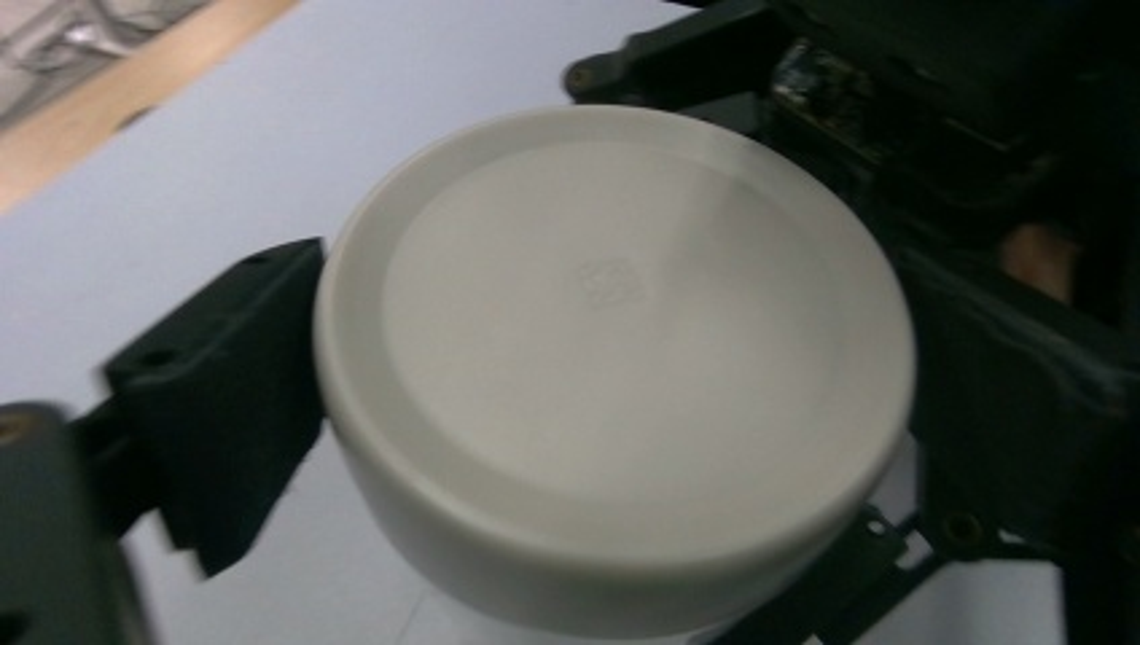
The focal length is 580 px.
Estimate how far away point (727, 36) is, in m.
0.12
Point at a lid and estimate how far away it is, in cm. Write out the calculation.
Location: (614, 353)
Endpoints: (326, 276), (904, 411)
Size in the image = √((904 − 326)² + (411 − 276)²) = 594 px
True size ≈ 7.5 cm
Distance from the camera = focal length × true size ÷ size in the image = 580 × 7.5 ÷ 594 = 7.3 cm
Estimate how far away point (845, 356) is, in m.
0.07
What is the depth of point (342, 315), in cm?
7.4
